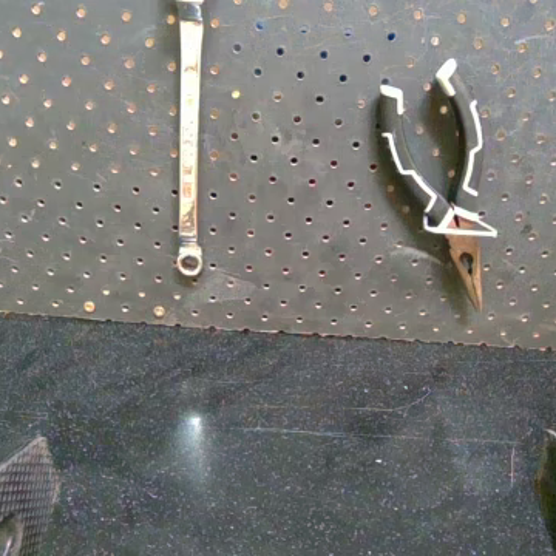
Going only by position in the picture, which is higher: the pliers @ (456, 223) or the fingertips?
The pliers @ (456, 223).
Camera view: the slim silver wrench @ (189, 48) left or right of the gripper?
Left.
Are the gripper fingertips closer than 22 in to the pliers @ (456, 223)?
Yes.
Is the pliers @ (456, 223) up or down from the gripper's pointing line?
Down.
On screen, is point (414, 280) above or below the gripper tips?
Above.
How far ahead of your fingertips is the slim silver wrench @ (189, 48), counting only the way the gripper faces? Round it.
About 0.24 m.
